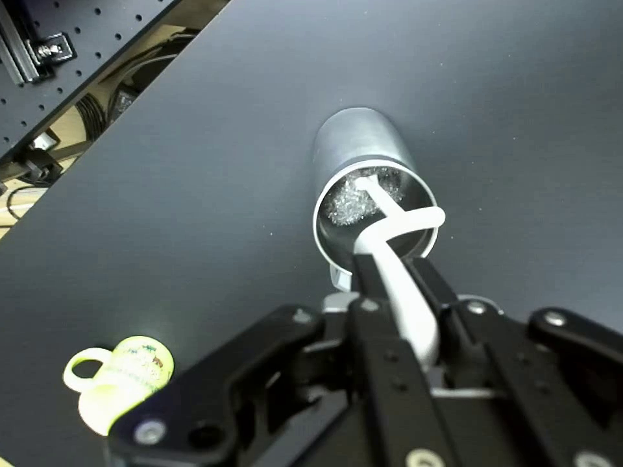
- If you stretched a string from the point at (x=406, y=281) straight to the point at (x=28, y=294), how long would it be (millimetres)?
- 620 millimetres
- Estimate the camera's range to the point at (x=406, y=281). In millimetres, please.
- 149 millimetres
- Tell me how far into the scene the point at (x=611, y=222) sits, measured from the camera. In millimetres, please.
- 558 millimetres
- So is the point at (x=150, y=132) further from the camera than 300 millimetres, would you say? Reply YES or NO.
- YES
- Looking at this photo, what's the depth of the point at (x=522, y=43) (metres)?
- 0.488 metres
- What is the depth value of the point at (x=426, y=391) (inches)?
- 3.5 inches
